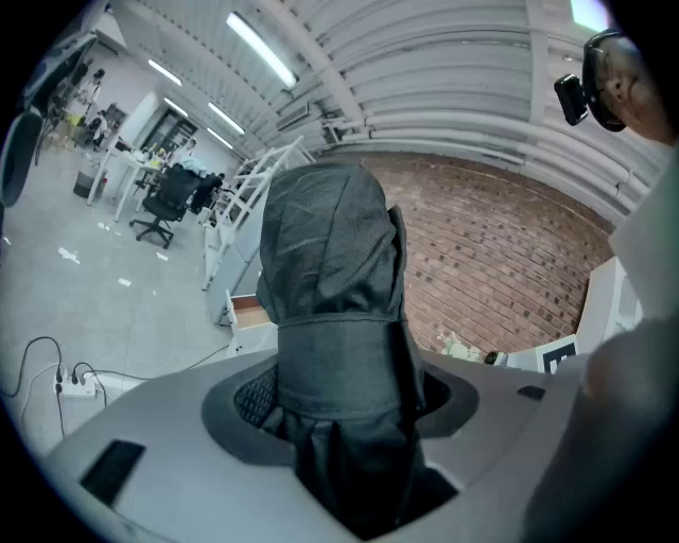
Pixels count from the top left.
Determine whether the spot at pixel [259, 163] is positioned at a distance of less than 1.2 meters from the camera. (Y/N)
N
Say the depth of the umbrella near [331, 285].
0.069 meters
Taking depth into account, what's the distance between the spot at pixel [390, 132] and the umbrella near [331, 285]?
2.021 meters
